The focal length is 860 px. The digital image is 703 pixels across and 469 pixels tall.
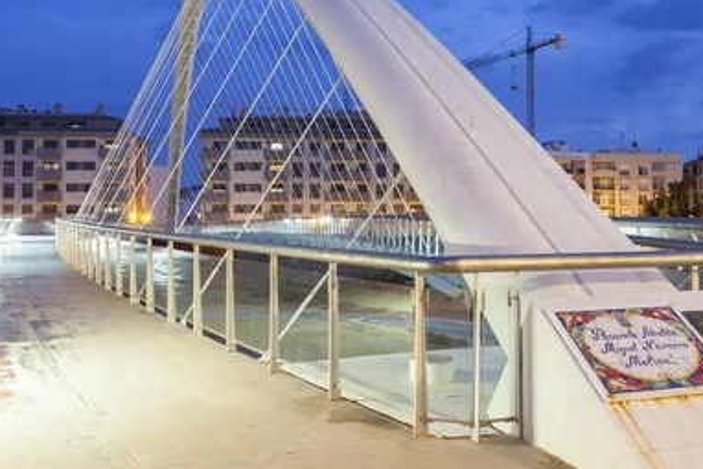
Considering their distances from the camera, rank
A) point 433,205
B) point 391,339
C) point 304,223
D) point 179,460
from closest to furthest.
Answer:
1. point 179,460
2. point 391,339
3. point 433,205
4. point 304,223

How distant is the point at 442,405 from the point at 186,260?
545cm

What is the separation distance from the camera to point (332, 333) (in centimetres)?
566

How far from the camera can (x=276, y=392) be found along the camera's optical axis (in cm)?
588

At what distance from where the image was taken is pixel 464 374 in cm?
487

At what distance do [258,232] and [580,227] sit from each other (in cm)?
2133

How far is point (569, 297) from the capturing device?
15.6 ft

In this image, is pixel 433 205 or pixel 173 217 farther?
pixel 173 217

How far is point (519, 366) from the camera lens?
464 cm

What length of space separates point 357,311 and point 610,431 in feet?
7.45

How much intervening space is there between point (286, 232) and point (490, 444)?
22194 millimetres

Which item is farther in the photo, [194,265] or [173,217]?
[173,217]

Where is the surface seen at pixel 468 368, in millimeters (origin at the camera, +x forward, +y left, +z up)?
(4822, -652, -748)

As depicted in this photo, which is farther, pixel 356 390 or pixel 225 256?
pixel 225 256

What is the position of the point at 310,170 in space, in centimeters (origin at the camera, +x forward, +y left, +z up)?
(6216, 298, 466)

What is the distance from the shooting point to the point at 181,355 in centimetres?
761

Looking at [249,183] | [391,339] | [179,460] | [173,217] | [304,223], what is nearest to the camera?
[179,460]

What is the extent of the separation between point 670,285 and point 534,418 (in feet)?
5.15

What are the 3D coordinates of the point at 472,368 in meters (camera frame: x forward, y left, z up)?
(4.75, -0.66, -0.74)

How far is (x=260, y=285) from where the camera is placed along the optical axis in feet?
24.3

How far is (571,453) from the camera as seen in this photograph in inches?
164

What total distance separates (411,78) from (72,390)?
148 inches

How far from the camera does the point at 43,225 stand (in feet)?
211
